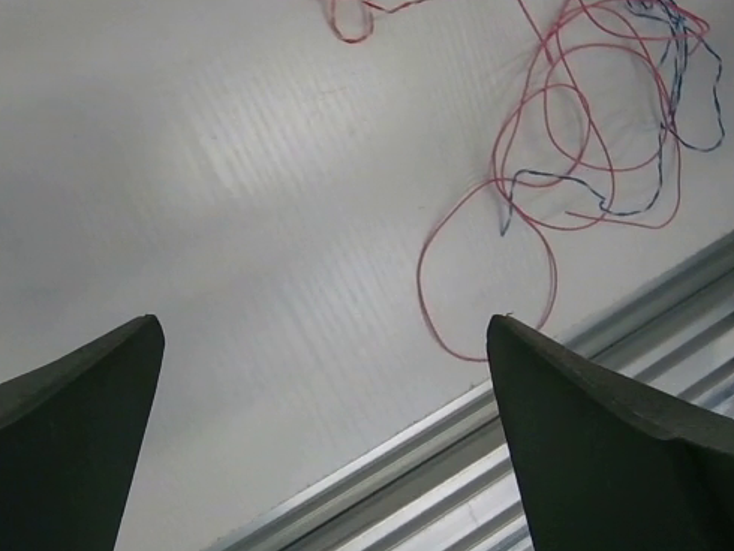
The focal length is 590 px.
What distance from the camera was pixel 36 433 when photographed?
0.278 feet

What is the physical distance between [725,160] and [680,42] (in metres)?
0.08

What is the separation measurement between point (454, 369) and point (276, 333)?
0.330 feet

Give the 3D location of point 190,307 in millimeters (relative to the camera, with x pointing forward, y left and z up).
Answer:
(262, 80, -15)

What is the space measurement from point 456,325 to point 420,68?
131mm

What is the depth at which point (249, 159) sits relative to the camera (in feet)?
0.85

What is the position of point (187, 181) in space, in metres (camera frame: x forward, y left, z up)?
(0.251, 0.078, 0.041)

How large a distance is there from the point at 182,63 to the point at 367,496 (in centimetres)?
23.3

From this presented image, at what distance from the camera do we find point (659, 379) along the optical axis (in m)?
0.37

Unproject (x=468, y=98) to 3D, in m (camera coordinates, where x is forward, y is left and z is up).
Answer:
(0.292, -0.050, 0.088)

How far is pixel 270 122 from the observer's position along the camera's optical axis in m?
0.26

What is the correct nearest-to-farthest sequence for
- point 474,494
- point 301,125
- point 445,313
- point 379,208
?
point 301,125 → point 379,208 → point 445,313 → point 474,494

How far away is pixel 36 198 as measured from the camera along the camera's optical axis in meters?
0.23

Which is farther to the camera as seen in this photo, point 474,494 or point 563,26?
point 474,494

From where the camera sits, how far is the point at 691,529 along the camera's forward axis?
2.73 inches

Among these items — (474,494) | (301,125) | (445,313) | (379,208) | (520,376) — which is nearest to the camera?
(520,376)

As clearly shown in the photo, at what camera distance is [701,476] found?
0.07 m

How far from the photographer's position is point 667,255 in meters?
0.36

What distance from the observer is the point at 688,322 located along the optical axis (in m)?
0.37

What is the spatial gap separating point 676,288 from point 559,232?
0.320ft

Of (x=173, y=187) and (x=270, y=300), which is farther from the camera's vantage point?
(x=270, y=300)

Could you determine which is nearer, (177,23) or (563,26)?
(177,23)

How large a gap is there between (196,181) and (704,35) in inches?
11.51
